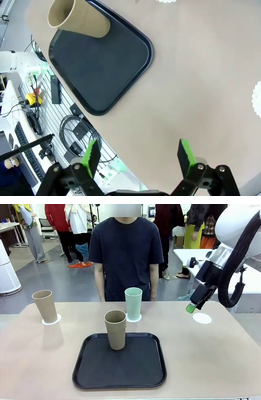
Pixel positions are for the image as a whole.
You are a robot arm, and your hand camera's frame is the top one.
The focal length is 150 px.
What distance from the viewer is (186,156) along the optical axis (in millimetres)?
106

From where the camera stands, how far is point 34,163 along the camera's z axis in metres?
0.775

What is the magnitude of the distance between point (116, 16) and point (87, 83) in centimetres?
21.0

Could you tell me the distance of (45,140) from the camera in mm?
583

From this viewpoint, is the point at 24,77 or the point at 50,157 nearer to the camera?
the point at 24,77

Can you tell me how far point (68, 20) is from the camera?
233 millimetres

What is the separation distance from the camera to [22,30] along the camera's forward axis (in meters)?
1.727

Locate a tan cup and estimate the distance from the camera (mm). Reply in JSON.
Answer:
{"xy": [77, 18], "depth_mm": 247}

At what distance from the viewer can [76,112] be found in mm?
631

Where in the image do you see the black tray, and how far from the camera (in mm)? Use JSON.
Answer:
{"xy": [102, 66], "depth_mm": 391}

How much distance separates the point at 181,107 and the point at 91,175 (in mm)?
281

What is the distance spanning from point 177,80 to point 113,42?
0.641 ft

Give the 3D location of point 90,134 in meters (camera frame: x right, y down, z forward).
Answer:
(-0.184, 0.142, 0.631)

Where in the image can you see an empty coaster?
(257, 98)

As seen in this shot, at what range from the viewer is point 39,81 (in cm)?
71.4

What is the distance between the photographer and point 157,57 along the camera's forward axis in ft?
1.103

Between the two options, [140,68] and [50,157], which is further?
[50,157]

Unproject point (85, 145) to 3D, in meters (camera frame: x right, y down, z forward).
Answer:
(-0.208, 0.194, 0.623)

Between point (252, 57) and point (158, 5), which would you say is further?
point (158, 5)

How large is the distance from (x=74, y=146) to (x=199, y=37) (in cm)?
69.4
